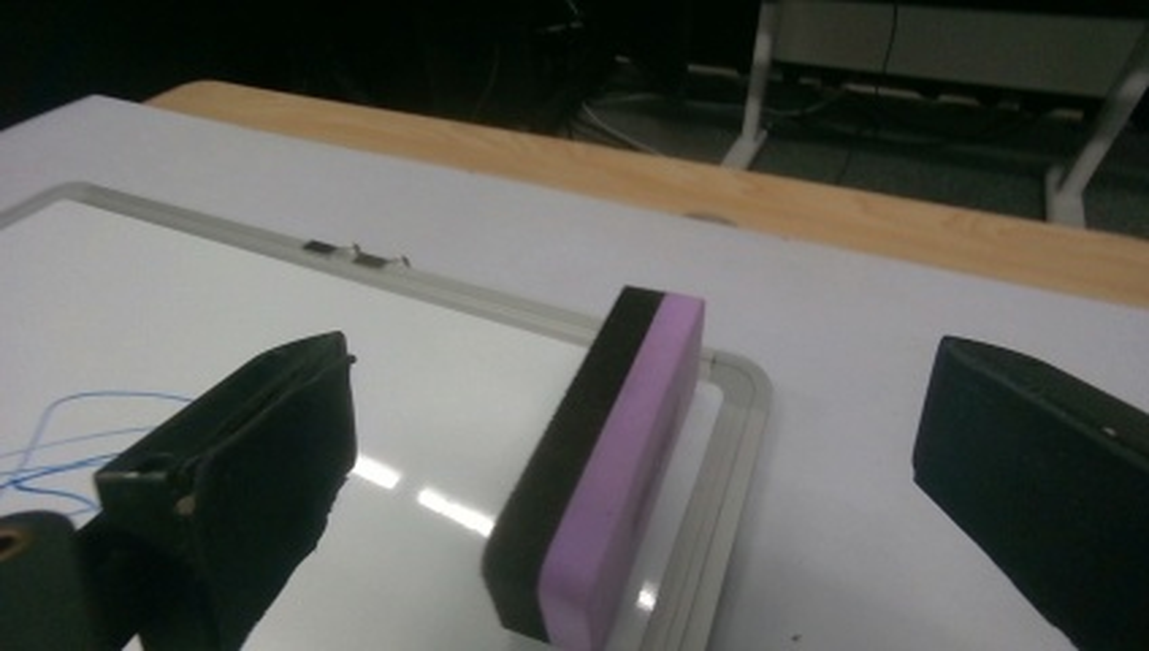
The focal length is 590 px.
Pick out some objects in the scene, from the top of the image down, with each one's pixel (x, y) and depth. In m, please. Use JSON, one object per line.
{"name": "small whiteboard", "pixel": [123, 310], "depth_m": 0.285}
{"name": "purple whiteboard eraser", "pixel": [559, 557], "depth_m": 0.137}

